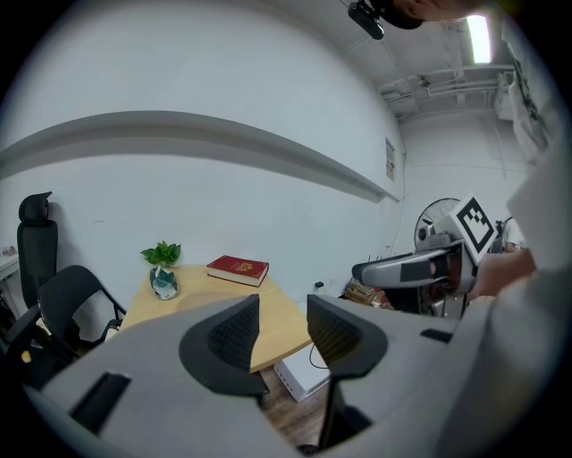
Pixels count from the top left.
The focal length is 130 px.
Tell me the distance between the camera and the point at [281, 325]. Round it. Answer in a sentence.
The point at [281, 325] has a depth from the camera of 0.39 m.
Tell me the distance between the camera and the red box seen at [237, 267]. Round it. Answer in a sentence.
The red box seen at [237, 267] has a depth from the camera of 0.64 m.
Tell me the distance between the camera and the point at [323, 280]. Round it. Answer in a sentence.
The point at [323, 280] has a depth from the camera of 1.33 m.
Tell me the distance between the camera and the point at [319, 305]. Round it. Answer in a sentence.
The point at [319, 305] has a depth from the camera of 0.10 m.
